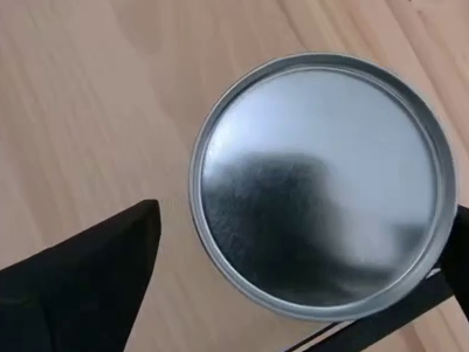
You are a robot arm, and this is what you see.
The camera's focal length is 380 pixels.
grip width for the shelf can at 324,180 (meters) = 0.064
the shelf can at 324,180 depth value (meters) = 0.092
